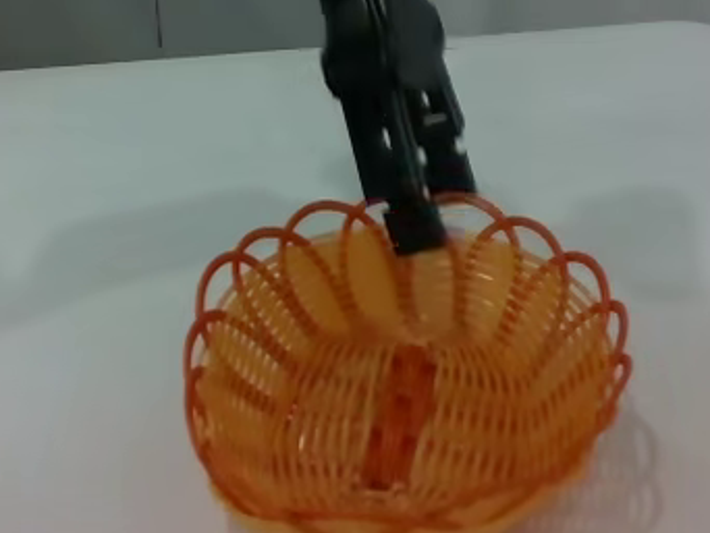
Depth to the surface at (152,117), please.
70.4 cm
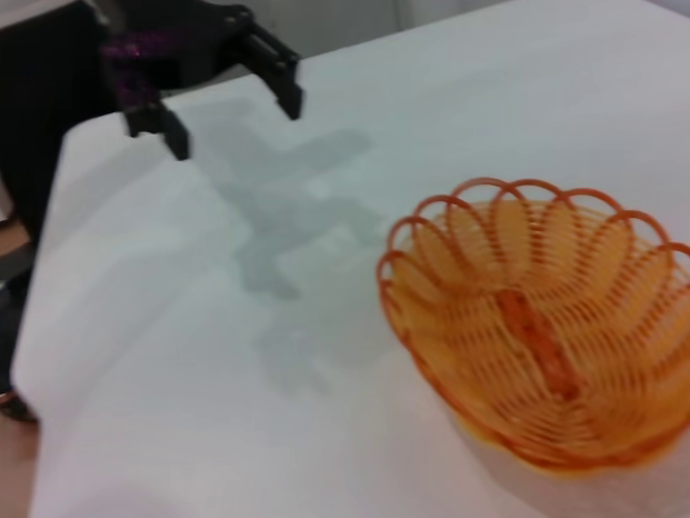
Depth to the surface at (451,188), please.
49.9 cm
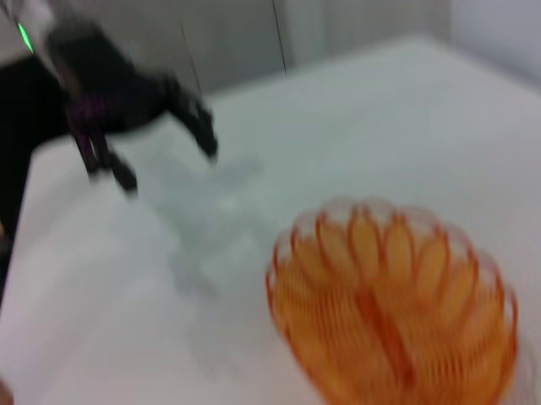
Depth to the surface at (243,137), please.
65.3 cm
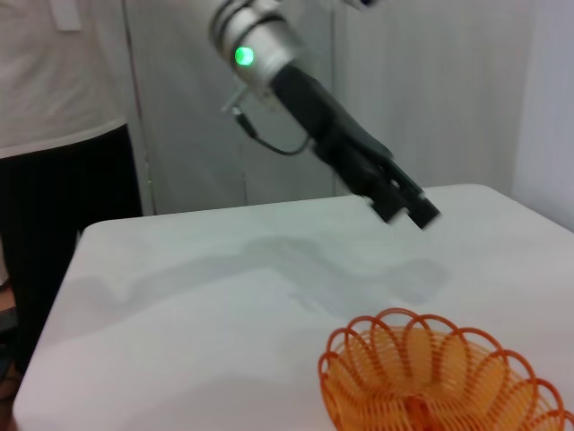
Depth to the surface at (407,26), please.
112.7 cm
